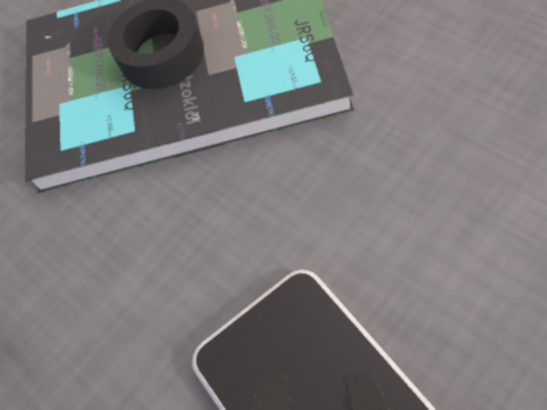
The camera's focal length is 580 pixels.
* **the book at (211, 107) distance from viewpoint:** 31.0 centimetres
* **the surface at (174, 81) distance from viewpoint:** 31.9 centimetres
* **the surface at (438, 267) distance from viewpoint:** 26.5 centimetres
* **the surface at (39, 83) distance from viewpoint:** 33.8 centimetres
* **the surface at (24, 35) distance from viewpoint:** 37.9 centimetres
